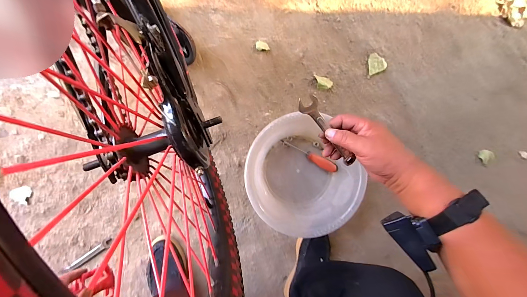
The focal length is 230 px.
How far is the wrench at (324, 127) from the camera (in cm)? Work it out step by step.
Edge pixels: (309, 95), (353, 162)
Actual size across the view: about 12.3 cm
Size in the image = sqrt((353 - 309)^2 + (162 - 95)^2) = 80 px
Distance from the camera = focal length * actual size / size in the image = 230 * 12.3 / 80 = 35.4 cm
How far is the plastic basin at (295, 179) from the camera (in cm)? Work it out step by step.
Edge pixels: (254, 139), (345, 223)
Actual size across the view: about 37.4 cm
Size in the image = sqrt((345 - 254)^2 + (223 - 139)^2) = 124 px
Distance from the camera = focal length * actual size / size in the image = 230 * 37.4 / 124 = 69.4 cm
